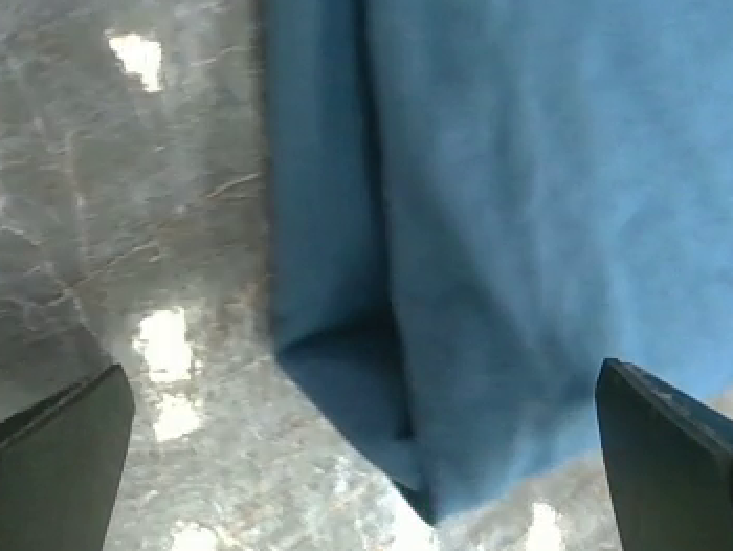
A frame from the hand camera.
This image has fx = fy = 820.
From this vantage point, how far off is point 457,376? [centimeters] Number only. 15.4
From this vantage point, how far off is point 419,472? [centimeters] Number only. 15.3
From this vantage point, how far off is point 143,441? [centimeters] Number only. 16.0
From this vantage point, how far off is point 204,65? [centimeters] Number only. 14.3
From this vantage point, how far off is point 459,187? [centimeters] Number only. 14.6
